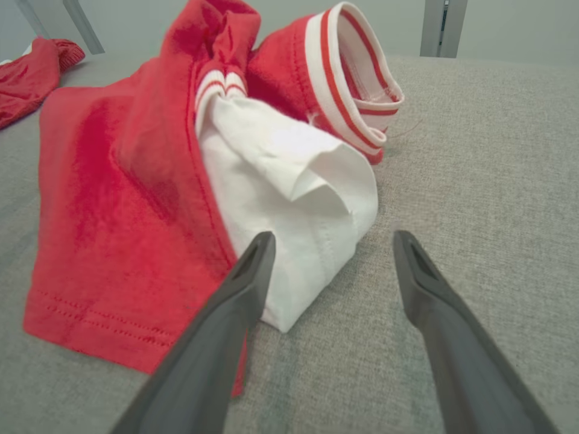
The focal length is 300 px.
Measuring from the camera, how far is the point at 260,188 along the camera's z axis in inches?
4.11

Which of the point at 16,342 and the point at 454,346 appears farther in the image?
the point at 16,342

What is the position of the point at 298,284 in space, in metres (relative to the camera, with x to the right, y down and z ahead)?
(0.004, 0.026, 0.114)

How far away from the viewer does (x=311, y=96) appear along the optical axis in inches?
4.93

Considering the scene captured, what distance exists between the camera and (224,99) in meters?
0.107

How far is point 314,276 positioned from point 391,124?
0.141 meters

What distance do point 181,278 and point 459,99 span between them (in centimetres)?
23.1

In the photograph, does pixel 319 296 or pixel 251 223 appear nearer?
pixel 251 223

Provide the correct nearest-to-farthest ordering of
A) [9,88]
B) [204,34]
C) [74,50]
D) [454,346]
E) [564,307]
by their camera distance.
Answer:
[454,346]
[564,307]
[204,34]
[9,88]
[74,50]

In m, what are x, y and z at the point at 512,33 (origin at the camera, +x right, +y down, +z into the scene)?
(0.387, -0.321, 0.464)

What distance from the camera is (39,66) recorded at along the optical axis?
0.381 meters

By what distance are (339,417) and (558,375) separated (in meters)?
0.080

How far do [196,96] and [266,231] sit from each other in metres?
0.056

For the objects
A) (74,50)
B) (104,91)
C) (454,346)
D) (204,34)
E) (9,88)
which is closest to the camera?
(454,346)

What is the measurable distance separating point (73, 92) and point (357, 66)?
0.200 m

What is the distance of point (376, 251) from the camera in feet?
0.458

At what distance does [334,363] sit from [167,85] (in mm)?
125

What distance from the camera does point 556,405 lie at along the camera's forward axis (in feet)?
0.293

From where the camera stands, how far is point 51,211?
15.8cm

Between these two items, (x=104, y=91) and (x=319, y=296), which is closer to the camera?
(x=319, y=296)

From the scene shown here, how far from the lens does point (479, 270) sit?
12.3 cm

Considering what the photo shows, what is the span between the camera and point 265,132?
0.317 feet

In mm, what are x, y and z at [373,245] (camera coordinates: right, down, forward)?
(41, 14, 142)
